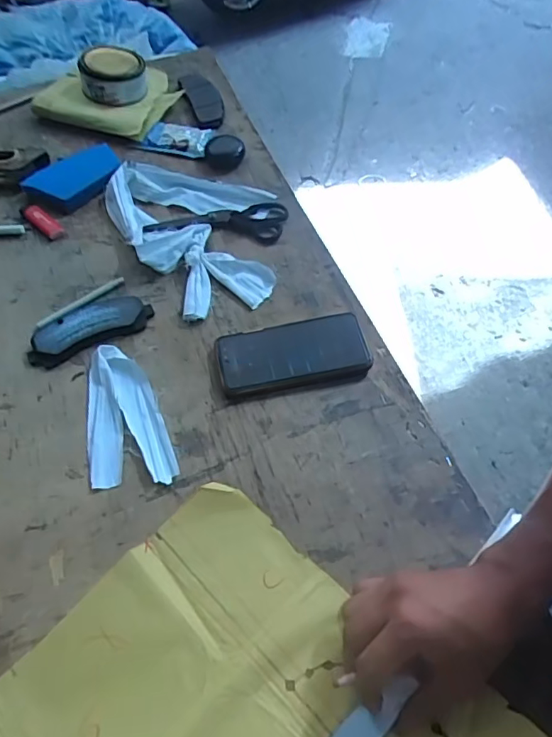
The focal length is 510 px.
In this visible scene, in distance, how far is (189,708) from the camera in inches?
15.66

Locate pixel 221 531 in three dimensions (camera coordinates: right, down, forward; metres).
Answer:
(-0.050, 0.149, 0.472)

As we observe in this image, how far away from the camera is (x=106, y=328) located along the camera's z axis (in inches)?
23.82

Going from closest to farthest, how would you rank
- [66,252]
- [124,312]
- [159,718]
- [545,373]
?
1. [159,718]
2. [124,312]
3. [66,252]
4. [545,373]

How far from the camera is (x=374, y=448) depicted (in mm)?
521

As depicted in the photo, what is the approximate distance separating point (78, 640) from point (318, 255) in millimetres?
499

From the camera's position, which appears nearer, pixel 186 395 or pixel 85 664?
pixel 85 664

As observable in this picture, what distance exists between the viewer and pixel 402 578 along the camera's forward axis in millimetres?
383

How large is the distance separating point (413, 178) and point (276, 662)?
209.8 cm

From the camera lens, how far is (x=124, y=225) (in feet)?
2.346

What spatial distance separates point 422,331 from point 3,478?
143.2 centimetres

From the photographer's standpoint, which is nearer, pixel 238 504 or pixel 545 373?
pixel 238 504

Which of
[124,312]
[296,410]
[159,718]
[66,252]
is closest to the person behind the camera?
[159,718]

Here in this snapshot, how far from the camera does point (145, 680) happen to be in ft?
1.342

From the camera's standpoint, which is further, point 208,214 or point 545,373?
point 545,373

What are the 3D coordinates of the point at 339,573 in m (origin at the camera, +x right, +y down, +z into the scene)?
(0.056, 0.179, 0.451)

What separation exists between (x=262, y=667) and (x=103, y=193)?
64.2 cm

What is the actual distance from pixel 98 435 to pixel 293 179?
1.868 meters

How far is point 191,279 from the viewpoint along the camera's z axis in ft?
2.099

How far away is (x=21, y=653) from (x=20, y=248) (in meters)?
0.500

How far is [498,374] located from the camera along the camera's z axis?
1.600 m

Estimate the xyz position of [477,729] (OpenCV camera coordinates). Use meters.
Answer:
(0.153, 0.273, 0.389)

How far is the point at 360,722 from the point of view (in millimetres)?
386
